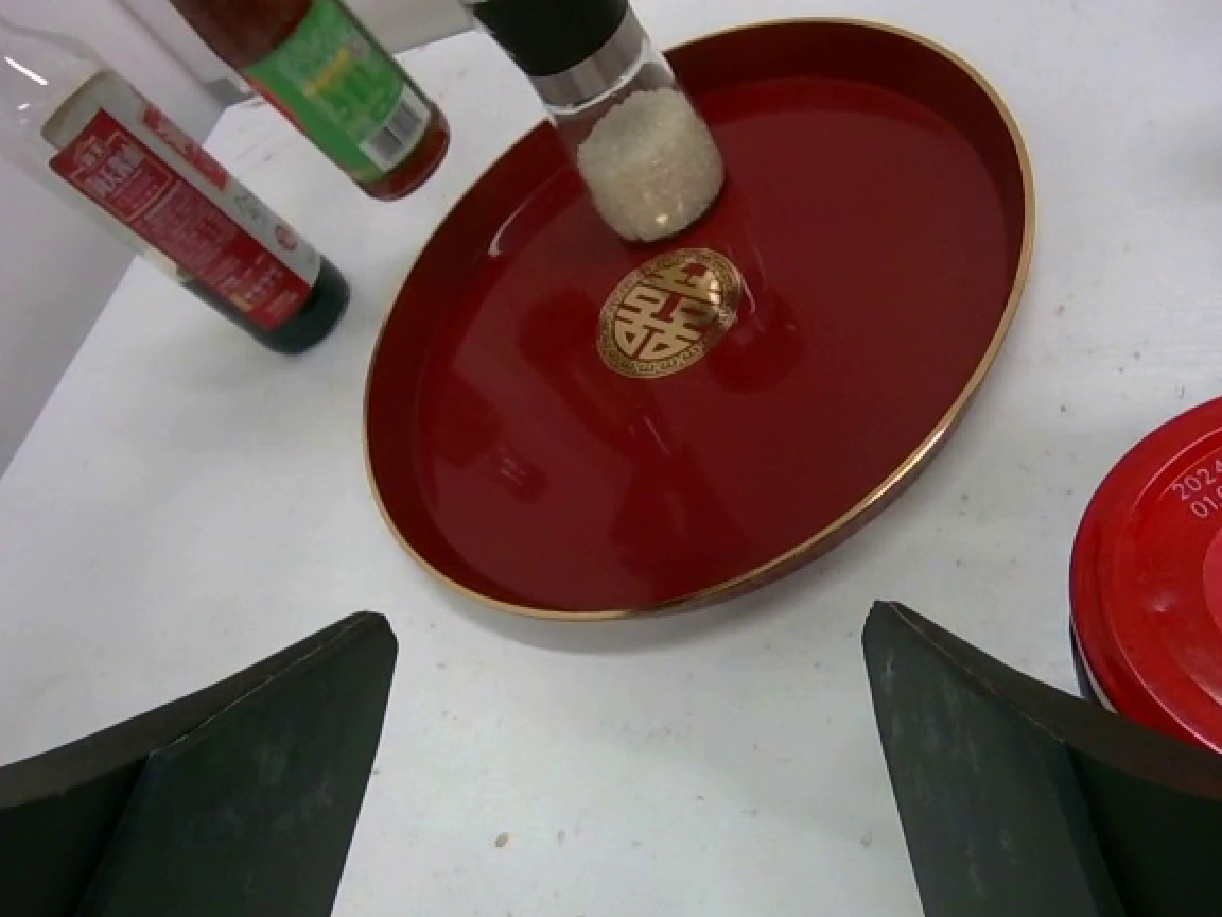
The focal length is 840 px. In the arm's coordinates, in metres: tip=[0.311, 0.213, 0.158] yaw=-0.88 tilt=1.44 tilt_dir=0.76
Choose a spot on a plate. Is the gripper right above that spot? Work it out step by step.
Plate: pixel (573, 472)
Spot straight below the gripper: (840, 790)
Offset right in the image ≈ -0.094 m
Offset up in the image ≈ 0.140 m
Image right, in the arm's axes = (cos(yaw), sin(yaw)) = (cos(-0.88), sin(-0.88)) = (0.637, -0.771)
Image up, in the arm's axes = (-sin(yaw), cos(yaw)) = (0.771, 0.637)
Move = offset right × image right + offset up × image up = -0.094 × (0.637, -0.771) + 0.140 × (0.771, 0.637) = (0.048, 0.162) m
Target = tip + move = (0.311, 0.213) + (0.048, 0.162) = (0.359, 0.375) m
Distance to move = √(0.048² + 0.162²) = 0.169 m
Lined up (within 0.02 m)? 0.169 ≥ 0.02, so no
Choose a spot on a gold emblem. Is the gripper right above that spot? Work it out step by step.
Gold emblem: pixel (673, 306)
Spot straight below the gripper: (840, 790)
Offset right in the image ≈ -0.043 m
Offset up in the image ≈ 0.211 m
Image right, in the arm's axes = (cos(yaw), sin(yaw)) = (cos(-0.88), sin(-0.88)) = (0.637, -0.771)
Image up, in the arm's axes = (-sin(yaw), cos(yaw)) = (0.771, 0.637)
Move = offset right × image right + offset up × image up = -0.043 × (0.637, -0.771) + 0.211 × (0.771, 0.637) = (0.135, 0.168) m
Target = tip + move = (0.311, 0.213) + (0.135, 0.168) = (0.446, 0.381) m
Distance to move = √(0.135² + 0.168²) = 0.216 m
Lined up (within 0.02 m)? 0.216 ≥ 0.02, so no
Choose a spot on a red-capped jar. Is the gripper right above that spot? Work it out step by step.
Red-capped jar: pixel (1199, 561)
Spot straight below the gripper: (840, 790)
Offset right in the image ≈ 0.088 m
Offset up in the image ≈ -0.008 m, after correcting for the viewing angle (in raw pixels, the point is above the landing spot)
Image right, in the arm's axes = (cos(yaw), sin(yaw)) = (cos(-0.88), sin(-0.88)) = (0.637, -0.771)
Image up, in the arm's axes = (-sin(yaw), cos(yaw)) = (0.771, 0.637)
Move = offset right × image right + offset up × image up = 0.088 × (0.637, -0.771) + (-0.008) × (0.771, 0.637) = (0.050, -0.073) m
Target = tip + move = (0.311, 0.213) + (0.050, -0.073) = (0.361, 0.140) m
Distance to move = √(0.050² + (-0.073)²) = 0.088 m
Lined up (within 0.02 m)? 0.088 ≥ 0.02, so no
